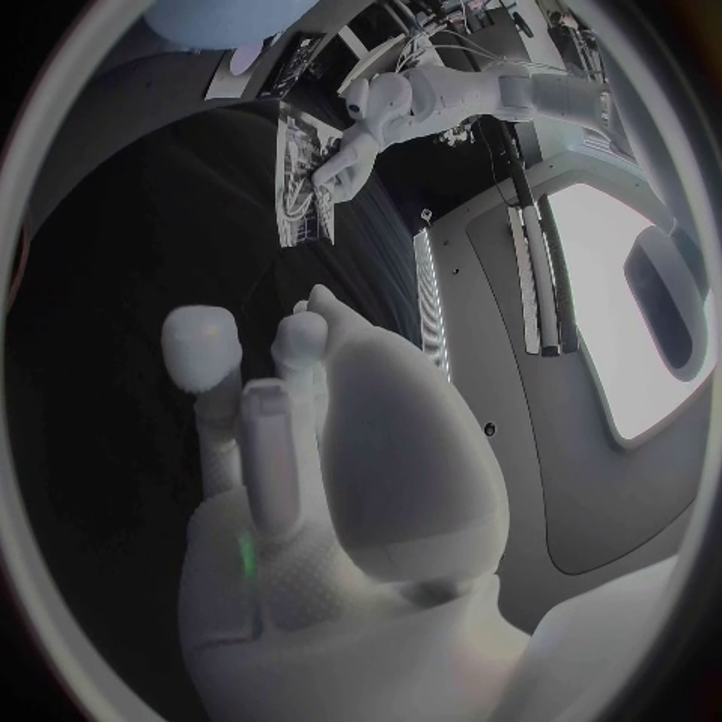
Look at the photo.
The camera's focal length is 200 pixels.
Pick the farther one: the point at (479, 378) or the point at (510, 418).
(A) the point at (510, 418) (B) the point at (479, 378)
B
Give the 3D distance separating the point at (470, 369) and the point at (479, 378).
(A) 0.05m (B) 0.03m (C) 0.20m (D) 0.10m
D
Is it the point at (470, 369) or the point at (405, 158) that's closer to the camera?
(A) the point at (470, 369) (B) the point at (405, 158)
A
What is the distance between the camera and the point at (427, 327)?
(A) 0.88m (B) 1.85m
B
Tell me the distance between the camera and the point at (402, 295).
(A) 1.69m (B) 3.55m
A
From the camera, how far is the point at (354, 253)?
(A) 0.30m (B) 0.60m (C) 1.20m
C
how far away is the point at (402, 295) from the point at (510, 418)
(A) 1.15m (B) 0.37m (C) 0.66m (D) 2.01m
A
